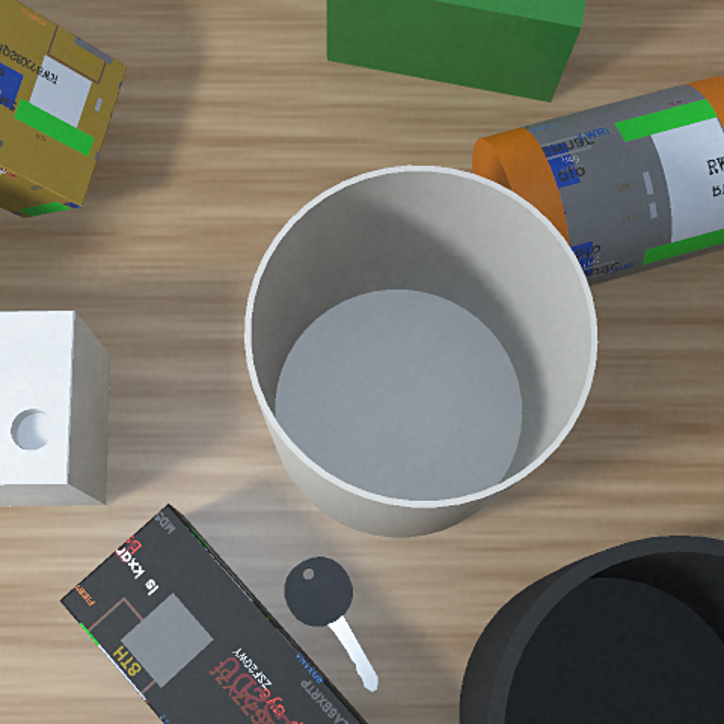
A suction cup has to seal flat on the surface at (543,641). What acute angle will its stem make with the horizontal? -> roughly 90 degrees
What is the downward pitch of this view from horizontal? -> roughly 77 degrees
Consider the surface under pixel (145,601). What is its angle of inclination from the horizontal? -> roughly 0 degrees
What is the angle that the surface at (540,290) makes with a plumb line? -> roughly 0 degrees
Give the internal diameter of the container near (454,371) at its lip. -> roughly 9.4 cm
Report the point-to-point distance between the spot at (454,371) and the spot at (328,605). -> roughly 9.7 cm
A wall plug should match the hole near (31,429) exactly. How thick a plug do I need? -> roughly 1.3 cm
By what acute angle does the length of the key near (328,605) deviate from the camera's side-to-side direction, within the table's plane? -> roughly 51 degrees
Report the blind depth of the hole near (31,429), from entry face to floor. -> roughly 0.8 cm
